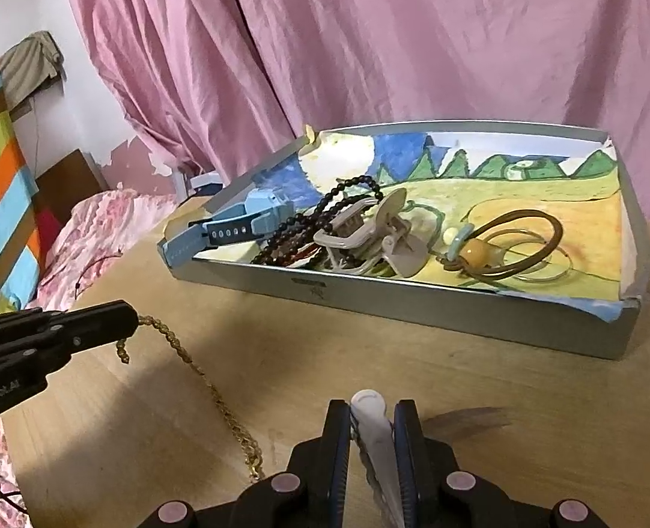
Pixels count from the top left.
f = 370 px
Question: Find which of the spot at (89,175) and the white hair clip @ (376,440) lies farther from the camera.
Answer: The spot at (89,175).

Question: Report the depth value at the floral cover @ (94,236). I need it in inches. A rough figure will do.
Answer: 66 in.

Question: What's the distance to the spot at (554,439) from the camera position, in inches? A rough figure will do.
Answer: 4 in.

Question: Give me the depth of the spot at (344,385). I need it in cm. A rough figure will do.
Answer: 17 cm.

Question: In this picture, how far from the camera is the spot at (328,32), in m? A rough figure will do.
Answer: 0.77 m.

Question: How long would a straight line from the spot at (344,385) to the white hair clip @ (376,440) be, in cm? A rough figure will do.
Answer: 7 cm.

